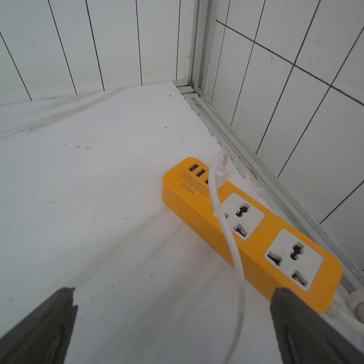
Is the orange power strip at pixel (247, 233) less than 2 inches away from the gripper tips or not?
no
